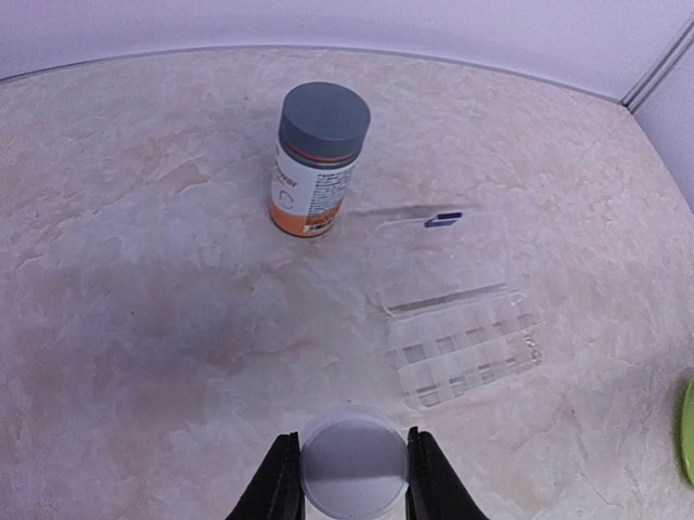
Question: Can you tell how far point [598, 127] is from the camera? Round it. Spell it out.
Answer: fifty centimetres

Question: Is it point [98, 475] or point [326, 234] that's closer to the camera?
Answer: point [98, 475]

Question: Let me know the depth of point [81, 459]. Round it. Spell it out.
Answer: eighteen centimetres

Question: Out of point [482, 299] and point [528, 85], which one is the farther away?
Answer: point [528, 85]

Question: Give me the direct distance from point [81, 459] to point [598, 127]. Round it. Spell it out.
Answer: seventy-four centimetres

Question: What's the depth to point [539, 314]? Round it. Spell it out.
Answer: thirty centimetres

